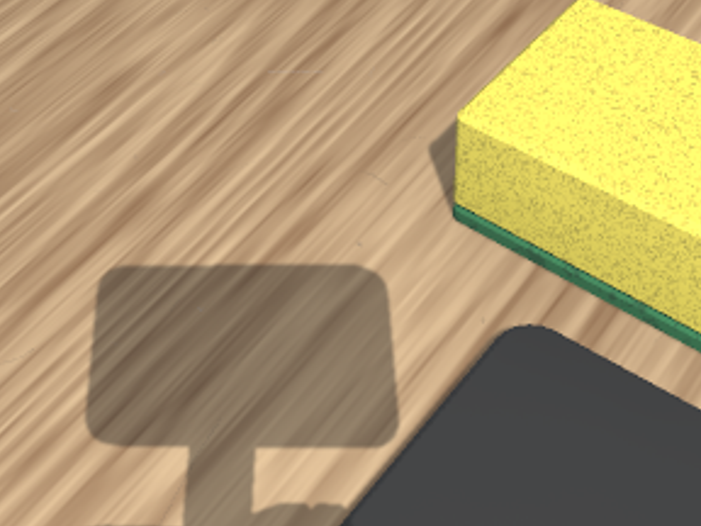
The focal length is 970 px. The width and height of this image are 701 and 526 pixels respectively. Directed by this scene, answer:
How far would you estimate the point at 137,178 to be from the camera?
29.7cm

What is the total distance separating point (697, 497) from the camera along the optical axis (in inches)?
8.24

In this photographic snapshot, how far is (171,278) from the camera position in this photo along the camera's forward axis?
0.888ft

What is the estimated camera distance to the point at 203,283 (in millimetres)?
269

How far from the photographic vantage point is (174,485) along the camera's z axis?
0.749 feet

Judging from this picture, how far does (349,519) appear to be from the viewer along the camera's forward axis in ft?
0.693

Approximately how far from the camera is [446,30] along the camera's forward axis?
0.333 m
